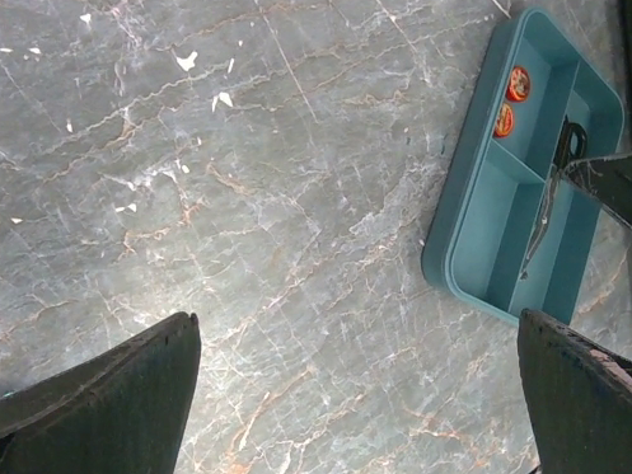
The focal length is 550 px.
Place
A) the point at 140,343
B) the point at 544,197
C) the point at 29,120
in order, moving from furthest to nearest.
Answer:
the point at 544,197, the point at 29,120, the point at 140,343

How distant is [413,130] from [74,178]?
0.670ft

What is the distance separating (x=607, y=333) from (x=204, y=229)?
41.1cm

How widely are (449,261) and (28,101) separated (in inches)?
9.52

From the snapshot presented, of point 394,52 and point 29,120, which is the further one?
point 394,52

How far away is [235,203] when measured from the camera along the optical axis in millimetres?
293

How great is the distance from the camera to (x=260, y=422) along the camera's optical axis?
306 millimetres

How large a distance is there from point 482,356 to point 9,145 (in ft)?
1.077

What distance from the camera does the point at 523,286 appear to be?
0.420 metres

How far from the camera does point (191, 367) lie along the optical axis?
14.2 centimetres

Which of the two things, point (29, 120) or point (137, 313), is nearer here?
point (29, 120)

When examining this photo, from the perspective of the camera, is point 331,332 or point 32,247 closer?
point 32,247

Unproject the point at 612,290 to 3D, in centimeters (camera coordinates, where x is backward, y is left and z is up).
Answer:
(-50.3, -28.5, -5.1)

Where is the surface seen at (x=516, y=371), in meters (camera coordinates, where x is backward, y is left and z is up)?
(-0.428, -0.162, -0.109)

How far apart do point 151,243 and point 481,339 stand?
0.830 feet

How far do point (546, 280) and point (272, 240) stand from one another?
0.821 ft

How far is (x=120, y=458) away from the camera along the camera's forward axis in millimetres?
101

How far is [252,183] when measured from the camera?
29.7 cm

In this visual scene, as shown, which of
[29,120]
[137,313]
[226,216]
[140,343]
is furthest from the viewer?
[226,216]

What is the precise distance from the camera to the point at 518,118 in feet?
1.340

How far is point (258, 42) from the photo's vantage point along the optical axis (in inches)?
11.61

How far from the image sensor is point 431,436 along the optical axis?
1.245 ft

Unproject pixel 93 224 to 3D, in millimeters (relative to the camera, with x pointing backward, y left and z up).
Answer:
(-256, 99, 5)
